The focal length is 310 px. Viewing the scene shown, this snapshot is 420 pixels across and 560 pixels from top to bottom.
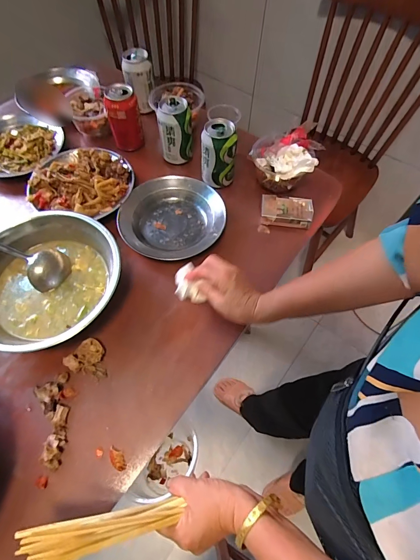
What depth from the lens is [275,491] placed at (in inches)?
37.56

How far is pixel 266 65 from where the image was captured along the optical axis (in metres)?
1.33

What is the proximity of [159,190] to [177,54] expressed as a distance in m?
1.15

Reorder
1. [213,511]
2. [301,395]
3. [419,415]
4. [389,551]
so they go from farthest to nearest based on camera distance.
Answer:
[301,395] → [213,511] → [389,551] → [419,415]

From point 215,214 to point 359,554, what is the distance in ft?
1.58

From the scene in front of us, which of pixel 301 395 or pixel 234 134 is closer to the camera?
pixel 234 134

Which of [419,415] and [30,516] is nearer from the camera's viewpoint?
[419,415]

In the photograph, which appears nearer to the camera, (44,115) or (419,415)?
(419,415)

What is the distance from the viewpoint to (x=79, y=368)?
0.44 metres

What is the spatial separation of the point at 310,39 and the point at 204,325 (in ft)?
4.11

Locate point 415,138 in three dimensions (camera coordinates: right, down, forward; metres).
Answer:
(0.731, -0.503, 1.103)

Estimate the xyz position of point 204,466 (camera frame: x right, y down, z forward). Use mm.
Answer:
(-20, 622, 1030)

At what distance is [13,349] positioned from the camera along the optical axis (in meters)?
0.40

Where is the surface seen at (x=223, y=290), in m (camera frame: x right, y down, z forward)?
(0.019, 0.014, 0.432)

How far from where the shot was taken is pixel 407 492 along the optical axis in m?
0.23

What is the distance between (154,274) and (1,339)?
23.8cm

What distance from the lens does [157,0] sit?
1208 mm

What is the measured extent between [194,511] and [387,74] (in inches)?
51.87

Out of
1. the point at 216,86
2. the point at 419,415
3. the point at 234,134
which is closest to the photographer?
the point at 419,415

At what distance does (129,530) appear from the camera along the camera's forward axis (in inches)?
12.33

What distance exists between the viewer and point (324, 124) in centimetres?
126.6

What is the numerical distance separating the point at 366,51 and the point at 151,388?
1.23 metres

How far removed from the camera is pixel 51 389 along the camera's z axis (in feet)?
1.39
